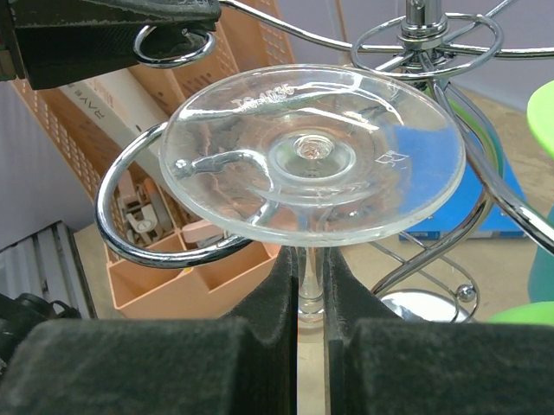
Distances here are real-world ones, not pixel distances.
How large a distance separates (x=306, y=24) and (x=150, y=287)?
519 mm

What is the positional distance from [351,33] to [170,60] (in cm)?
64.6

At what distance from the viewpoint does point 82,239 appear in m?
0.61

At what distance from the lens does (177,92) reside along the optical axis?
54.9cm

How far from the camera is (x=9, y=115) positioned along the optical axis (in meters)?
0.54

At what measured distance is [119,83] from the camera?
0.44 meters

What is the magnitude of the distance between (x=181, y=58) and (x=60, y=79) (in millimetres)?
53

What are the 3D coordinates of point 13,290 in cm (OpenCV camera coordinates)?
(-36.7, 11.7, 56.0)

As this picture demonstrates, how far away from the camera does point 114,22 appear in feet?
0.51

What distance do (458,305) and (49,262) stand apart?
0.56 m

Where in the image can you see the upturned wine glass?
[311, 159]

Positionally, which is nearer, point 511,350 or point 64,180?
point 511,350

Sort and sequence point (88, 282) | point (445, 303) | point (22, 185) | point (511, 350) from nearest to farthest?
point (511, 350)
point (445, 303)
point (88, 282)
point (22, 185)

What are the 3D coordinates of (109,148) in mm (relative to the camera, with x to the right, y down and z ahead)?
(-252, -90, 599)

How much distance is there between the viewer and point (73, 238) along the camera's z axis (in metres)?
0.64

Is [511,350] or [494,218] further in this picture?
[494,218]

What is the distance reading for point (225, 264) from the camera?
444mm

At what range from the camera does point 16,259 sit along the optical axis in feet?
1.98
